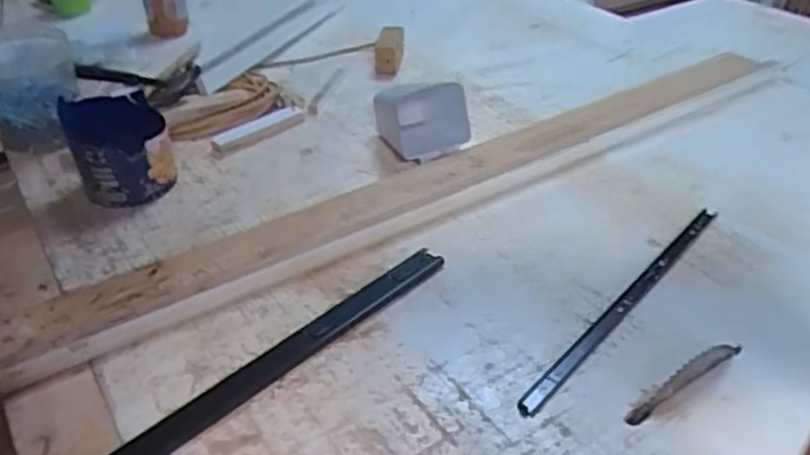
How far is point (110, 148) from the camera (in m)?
0.93
